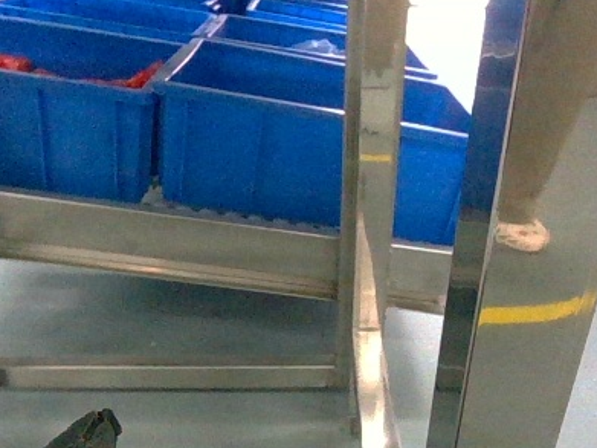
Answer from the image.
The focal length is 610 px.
Question: Estimate the true distance between the spot at (359,147) and the spot at (350,167).
Answer: 0.052 m or so.

Question: Find the distance between the spot at (359,147) and the camera.
Answer: 0.715 m.

Question: Depth reading at the spot at (350,167)?
Answer: About 0.763 m from the camera.

Question: What distance is the spot at (493,360) from the camera at?
Answer: 0.200 m or so.

Question: Hey, which is nearer the camera, the spot at (19,120) or the spot at (454,441)?
Answer: Looks like the spot at (454,441).

Question: Find the depth of the spot at (158,104).
Answer: Around 0.865 m.

Question: i need the depth for the spot at (399,98)
Answer: Depth: 0.705 m.

